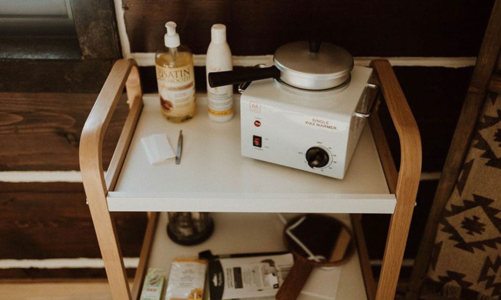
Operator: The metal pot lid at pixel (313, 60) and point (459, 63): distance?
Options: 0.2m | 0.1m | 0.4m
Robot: 0.4m
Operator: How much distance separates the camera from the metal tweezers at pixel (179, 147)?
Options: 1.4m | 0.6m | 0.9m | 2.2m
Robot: 1.4m
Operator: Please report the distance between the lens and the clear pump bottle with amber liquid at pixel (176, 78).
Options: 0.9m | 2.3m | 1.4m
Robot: 1.4m
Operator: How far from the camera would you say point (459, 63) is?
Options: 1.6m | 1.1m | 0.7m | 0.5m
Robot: 1.6m
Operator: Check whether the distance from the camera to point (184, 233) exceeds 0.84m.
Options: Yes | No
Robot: Yes
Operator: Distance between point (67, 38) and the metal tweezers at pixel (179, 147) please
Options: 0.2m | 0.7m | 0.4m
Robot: 0.4m
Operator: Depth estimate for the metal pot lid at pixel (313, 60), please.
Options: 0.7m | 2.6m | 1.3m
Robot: 1.3m
